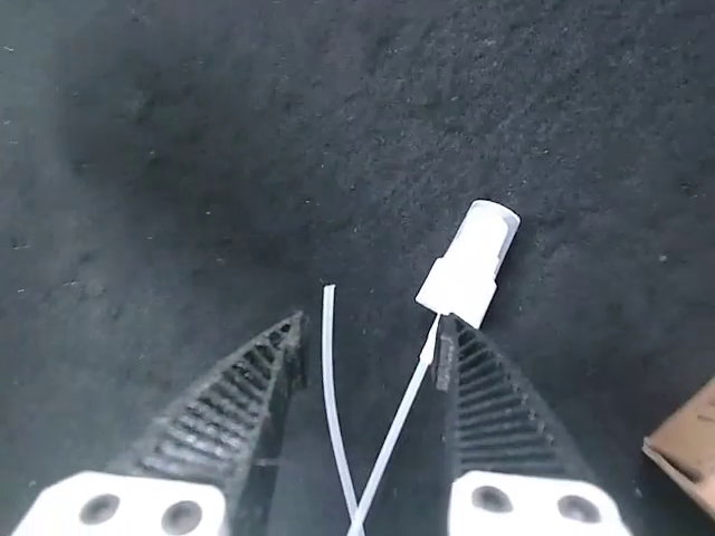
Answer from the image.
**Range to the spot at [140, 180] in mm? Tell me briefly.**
It's roughly 235mm from the lens.

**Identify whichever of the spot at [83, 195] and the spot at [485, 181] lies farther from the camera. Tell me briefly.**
The spot at [83, 195] sits farther back.

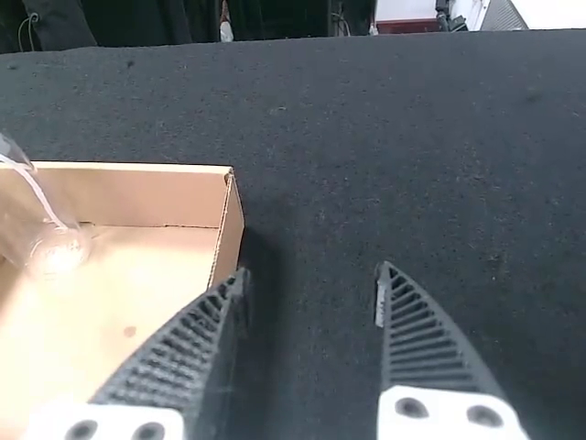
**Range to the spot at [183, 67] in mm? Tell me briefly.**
It's roughly 379mm from the lens.

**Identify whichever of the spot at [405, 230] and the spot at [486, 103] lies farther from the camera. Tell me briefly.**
The spot at [486, 103] sits farther back.

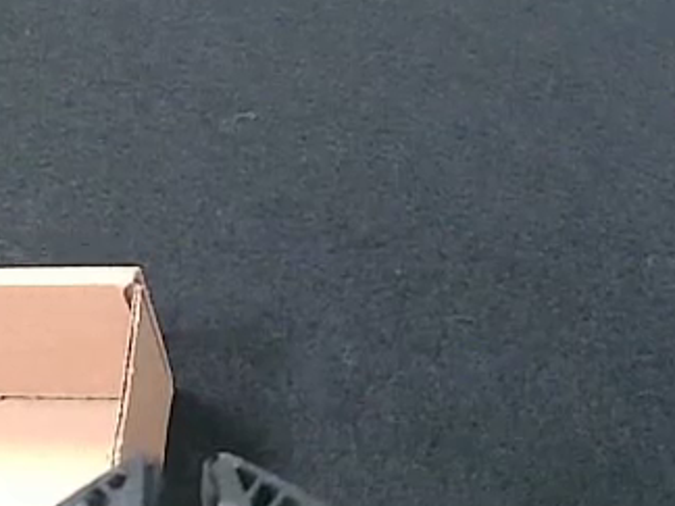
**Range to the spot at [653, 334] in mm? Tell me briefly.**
It's roughly 279mm from the lens.

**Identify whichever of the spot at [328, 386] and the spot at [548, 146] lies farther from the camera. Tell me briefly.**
The spot at [548, 146] sits farther back.

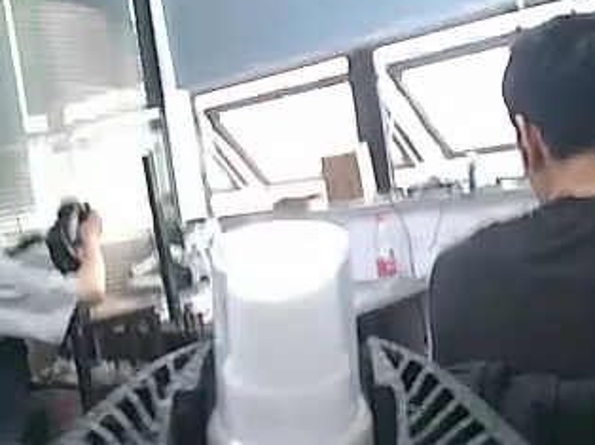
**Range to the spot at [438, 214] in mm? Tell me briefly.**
It's roughly 2621mm from the lens.

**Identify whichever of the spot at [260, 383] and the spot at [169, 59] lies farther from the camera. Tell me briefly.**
The spot at [169, 59] sits farther back.

